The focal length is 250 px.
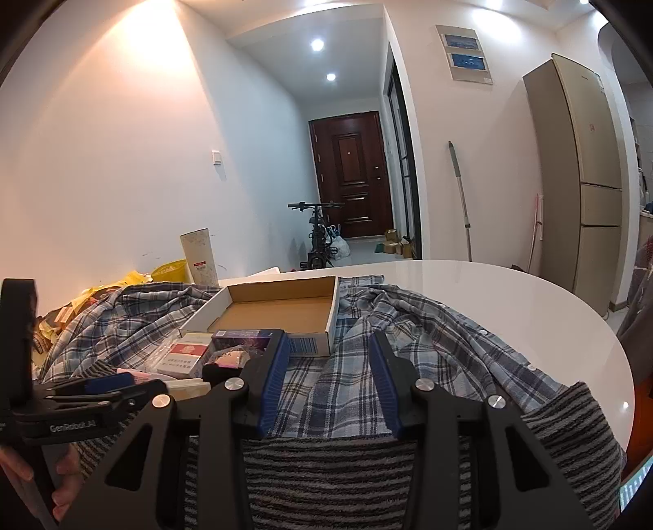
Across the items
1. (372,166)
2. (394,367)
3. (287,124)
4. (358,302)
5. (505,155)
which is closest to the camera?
(394,367)

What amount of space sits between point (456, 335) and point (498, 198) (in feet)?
5.182

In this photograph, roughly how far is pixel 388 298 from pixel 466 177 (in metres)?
1.402

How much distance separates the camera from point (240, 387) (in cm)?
7.3

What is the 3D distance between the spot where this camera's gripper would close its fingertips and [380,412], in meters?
0.136

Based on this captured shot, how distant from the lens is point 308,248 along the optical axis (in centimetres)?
333.4

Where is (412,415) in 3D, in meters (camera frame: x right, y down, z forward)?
(0.027, 0.045, 0.065)

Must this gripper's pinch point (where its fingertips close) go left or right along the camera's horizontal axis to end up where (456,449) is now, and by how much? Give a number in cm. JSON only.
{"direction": "right", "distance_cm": 3.3}

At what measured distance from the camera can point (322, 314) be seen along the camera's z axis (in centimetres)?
42.2

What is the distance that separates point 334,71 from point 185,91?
7.318ft

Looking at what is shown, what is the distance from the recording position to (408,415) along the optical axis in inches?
2.60

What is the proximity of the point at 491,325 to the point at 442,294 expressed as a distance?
13.8cm

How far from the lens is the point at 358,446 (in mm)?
148

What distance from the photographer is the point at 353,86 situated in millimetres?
2933

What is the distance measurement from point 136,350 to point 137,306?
138 mm

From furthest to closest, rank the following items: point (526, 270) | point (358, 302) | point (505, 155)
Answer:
point (526, 270)
point (505, 155)
point (358, 302)

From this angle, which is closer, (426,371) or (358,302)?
(426,371)

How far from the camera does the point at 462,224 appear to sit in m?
1.449

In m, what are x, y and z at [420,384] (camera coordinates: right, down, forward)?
(0.032, 0.038, 0.074)

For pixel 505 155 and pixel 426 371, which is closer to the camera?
pixel 426 371

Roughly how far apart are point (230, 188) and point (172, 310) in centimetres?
127.4

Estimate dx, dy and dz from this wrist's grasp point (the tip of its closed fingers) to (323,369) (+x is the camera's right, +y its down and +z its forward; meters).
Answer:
(-0.003, 0.076, 0.148)

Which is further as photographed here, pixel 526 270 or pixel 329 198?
pixel 329 198

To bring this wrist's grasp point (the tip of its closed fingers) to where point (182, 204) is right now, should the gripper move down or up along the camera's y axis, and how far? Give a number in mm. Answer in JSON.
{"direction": "up", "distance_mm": 381}

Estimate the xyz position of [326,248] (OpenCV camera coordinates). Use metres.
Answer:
(0.009, -0.257, 2.750)

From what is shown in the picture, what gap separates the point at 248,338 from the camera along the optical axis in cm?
29.6

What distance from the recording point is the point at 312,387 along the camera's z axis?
247 mm
